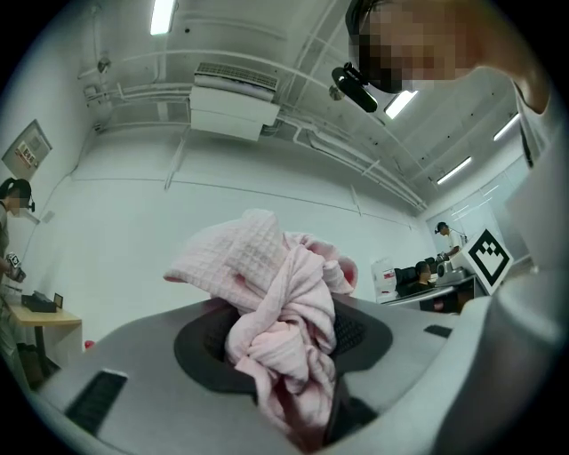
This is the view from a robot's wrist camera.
> From this vantage point, how far off is pixel <257, 133>?
(A) 1.55 m
(B) 0.76 m
(C) 0.18 m
(D) 0.37 m
(A) 1.55 m
> Which has the larger depth value, pixel <289, 189> or pixel <401, 206>?
(A) pixel <289, 189>
(B) pixel <401, 206>
(B) pixel <401, 206>
> Pixel <289, 189> and pixel <256, 167>: distance?
(A) 0.55 m
(B) 2.58 m
(C) 5.60 m
(D) 1.19 m
(A) 0.55 m
> For pixel <355, 200> and pixel <280, 197>, whose distance to the camera is larger?
(A) pixel <280, 197>
(B) pixel <355, 200>
(B) pixel <355, 200>
> I need to know which is nearer the camera, pixel <348, 124> or pixel <256, 167>.
(A) pixel <256, 167>
(B) pixel <348, 124>
(A) pixel <256, 167>
> Q: distance between pixel <348, 124> and pixel <257, 133>?
(A) 1.99 m
(B) 1.12 m
(C) 0.36 m
(D) 0.63 m
(A) 1.99 m
